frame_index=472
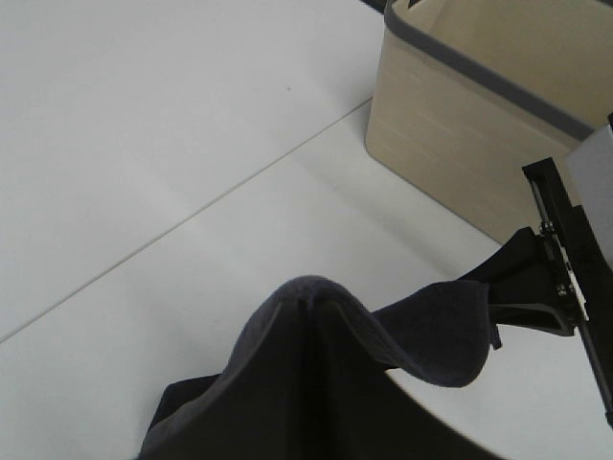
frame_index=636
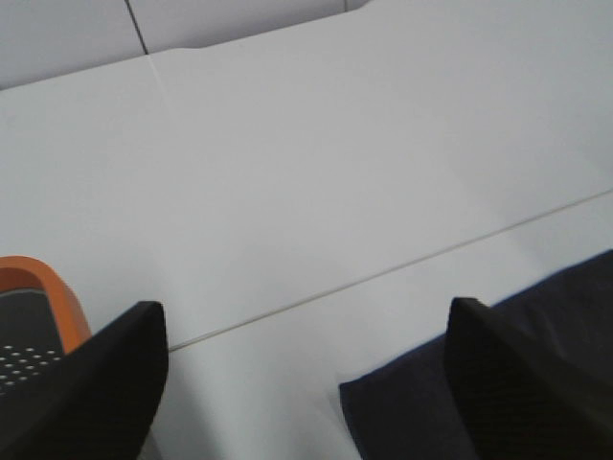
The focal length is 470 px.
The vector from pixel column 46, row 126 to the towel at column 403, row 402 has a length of 26.5 in.
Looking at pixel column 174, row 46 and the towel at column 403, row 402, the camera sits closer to the towel at column 403, row 402.
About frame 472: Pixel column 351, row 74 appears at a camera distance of 31.2 in.
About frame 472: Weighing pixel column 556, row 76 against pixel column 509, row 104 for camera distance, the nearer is pixel column 509, row 104.
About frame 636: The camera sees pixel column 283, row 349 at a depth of 18.2 in.
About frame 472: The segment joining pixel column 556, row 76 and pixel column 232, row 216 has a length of 19.0 in.
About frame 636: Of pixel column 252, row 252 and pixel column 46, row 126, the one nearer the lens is pixel column 252, row 252.
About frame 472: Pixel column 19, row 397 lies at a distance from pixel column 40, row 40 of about 22.6 in.
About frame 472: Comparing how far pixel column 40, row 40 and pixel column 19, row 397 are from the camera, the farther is pixel column 40, row 40.
